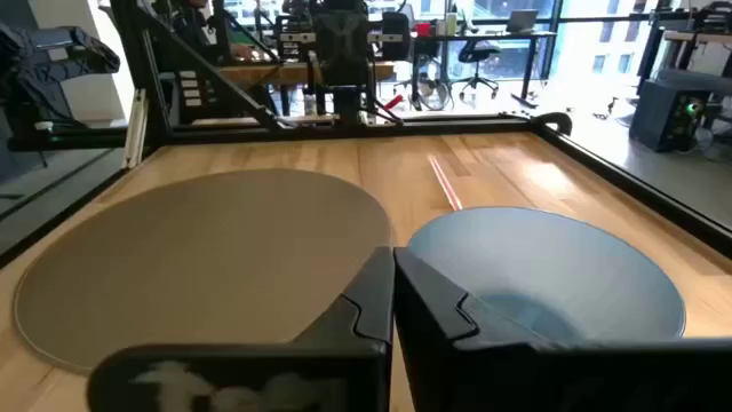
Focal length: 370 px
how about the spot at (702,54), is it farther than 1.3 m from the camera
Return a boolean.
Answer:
True
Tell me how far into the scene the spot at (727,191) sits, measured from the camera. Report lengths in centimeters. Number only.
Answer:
227.1
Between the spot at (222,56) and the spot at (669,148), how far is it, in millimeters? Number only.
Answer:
3308
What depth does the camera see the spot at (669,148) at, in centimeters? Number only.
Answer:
290.6
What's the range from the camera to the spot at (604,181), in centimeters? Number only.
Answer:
52.3
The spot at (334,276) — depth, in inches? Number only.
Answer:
13.7
